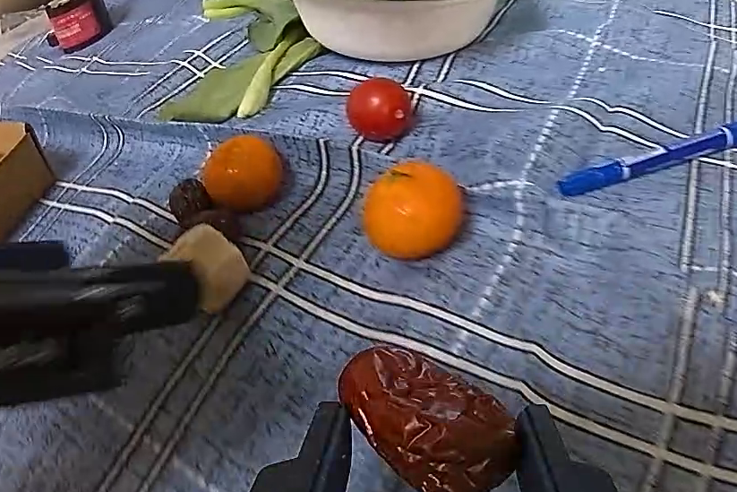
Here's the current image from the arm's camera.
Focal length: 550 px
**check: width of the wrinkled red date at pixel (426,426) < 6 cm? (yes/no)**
Yes.

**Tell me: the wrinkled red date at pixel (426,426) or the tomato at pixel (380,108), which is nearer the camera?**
The wrinkled red date is closer.

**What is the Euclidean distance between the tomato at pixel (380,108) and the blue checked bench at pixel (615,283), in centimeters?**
About 12.8 cm, straight-line.

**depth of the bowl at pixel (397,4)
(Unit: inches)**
Approximately 9.7 in.

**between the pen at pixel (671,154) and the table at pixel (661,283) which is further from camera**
The more distant is the pen.

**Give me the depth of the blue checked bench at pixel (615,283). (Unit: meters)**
Maybe 0.181 m.

